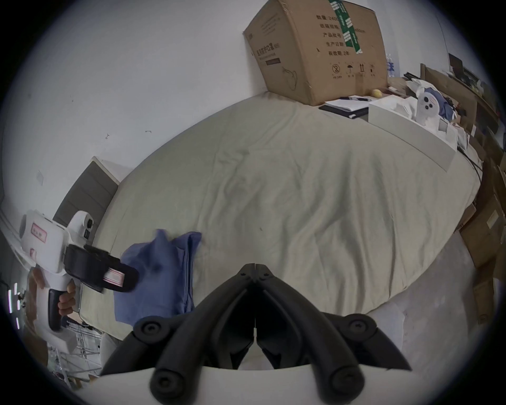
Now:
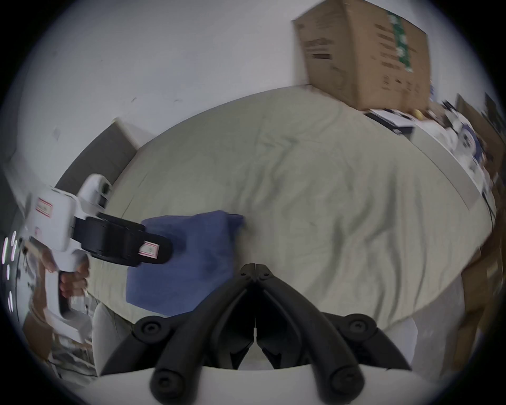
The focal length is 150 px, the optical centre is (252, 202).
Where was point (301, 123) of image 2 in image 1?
[254, 133]
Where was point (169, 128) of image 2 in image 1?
[144, 158]
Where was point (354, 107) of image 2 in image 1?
[309, 104]
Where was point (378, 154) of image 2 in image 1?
[330, 145]
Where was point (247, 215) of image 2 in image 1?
[204, 231]
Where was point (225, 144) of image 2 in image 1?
[189, 168]
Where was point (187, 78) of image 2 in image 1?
[152, 109]
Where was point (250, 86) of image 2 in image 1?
[212, 105]
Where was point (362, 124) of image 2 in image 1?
[315, 119]
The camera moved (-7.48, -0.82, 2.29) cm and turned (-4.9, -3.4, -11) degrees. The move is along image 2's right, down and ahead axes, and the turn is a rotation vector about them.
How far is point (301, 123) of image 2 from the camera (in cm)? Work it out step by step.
In image 1: (254, 133)
Lens distortion: too large to triangulate
Estimated depth ≈ 42.7 cm
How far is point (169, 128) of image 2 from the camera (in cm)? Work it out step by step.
In image 1: (144, 158)
Lens distortion: too large to triangulate
Estimated depth ≈ 101.3 cm
